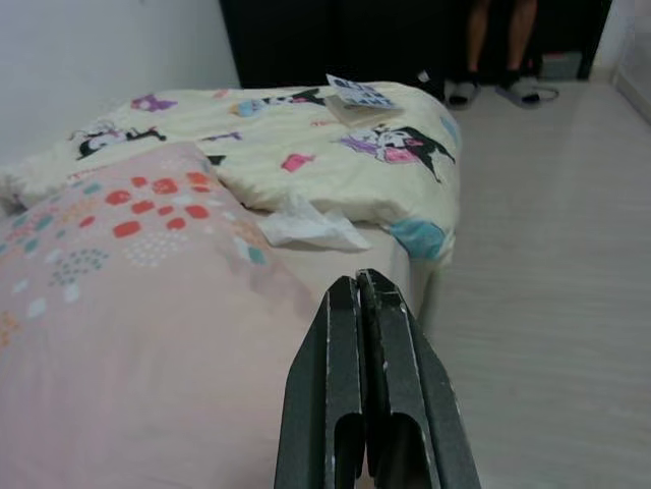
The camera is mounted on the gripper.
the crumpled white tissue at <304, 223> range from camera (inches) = 27
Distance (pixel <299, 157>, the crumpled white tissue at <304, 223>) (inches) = 8
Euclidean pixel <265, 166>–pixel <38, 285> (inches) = 18
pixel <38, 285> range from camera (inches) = 18
